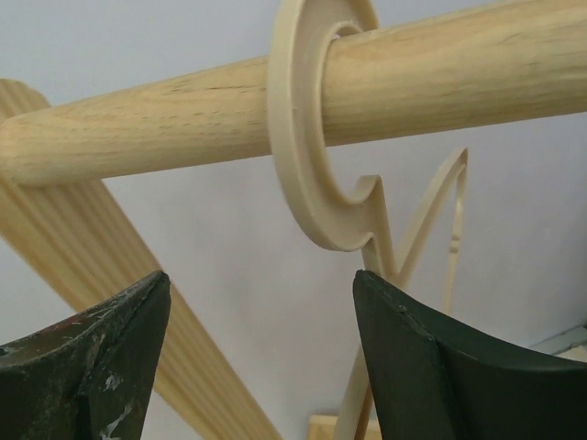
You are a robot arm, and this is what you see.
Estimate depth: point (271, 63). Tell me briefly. The depth is 9.3 cm.
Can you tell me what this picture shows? A pale hook, which looks like the top of a clothes hanger, hangs on a round wooden rod in front of a plain grey background, with two black gripper fingers at the bottom of the view.
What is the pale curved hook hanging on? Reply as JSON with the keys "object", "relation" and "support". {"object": "pale curved hook", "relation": "on", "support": "round wooden rod"}
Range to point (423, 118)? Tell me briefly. About 9.8 cm.
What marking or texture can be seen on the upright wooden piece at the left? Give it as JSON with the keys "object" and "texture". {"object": "upright wooden piece at the left", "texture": "parallel lengthwise grooves or stripes"}
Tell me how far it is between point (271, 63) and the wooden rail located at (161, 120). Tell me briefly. 4.1 cm or so.
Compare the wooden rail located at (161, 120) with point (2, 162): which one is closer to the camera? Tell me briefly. The wooden rail located at (161, 120) is closer.
